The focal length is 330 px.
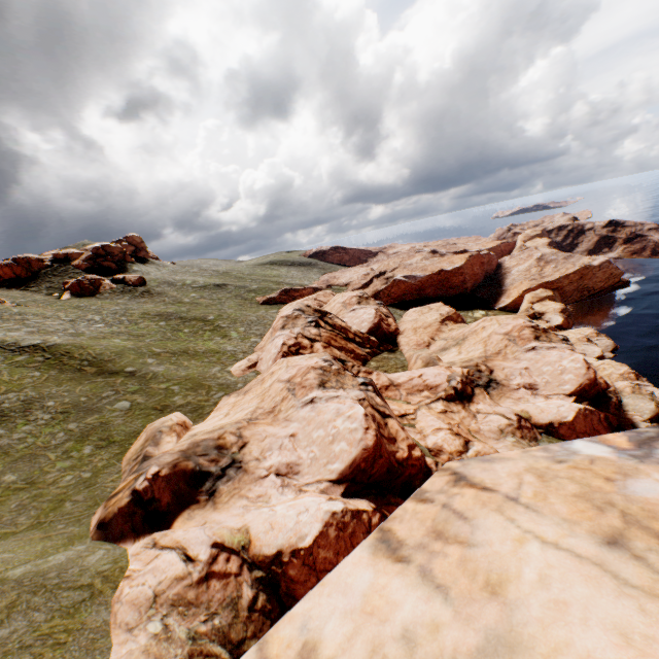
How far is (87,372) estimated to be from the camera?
32594 millimetres

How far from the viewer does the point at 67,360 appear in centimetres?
3347

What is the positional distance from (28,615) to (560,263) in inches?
3469

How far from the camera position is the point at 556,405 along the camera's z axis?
29.9 metres

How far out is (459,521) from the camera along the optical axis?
313 centimetres

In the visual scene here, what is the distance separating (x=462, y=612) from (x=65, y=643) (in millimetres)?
16041

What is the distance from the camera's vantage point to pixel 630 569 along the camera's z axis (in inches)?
88.4

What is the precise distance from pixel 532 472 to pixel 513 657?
7.32ft

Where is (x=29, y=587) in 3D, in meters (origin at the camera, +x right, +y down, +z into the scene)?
(-11.47, 9.86, 12.59)

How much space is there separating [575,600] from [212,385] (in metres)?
34.5

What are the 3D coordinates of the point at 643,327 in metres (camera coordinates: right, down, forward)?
(48.80, -0.24, 51.28)

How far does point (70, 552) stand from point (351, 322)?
40.5 meters

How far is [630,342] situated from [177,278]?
8292 cm

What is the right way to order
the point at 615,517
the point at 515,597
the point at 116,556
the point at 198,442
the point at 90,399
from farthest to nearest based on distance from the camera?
the point at 90,399, the point at 198,442, the point at 116,556, the point at 615,517, the point at 515,597

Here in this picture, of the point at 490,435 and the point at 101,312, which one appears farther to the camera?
the point at 101,312

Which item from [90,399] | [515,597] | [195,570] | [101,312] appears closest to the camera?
[515,597]

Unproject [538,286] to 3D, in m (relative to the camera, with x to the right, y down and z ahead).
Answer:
(40.54, -8.31, 64.06)

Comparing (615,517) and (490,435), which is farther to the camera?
(490,435)

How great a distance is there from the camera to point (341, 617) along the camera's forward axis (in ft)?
8.52

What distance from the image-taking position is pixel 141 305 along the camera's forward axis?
57.2 metres

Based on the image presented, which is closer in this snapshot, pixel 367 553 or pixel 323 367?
pixel 367 553

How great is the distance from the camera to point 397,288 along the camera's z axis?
6869 cm

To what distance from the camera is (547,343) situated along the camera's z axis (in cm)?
3678
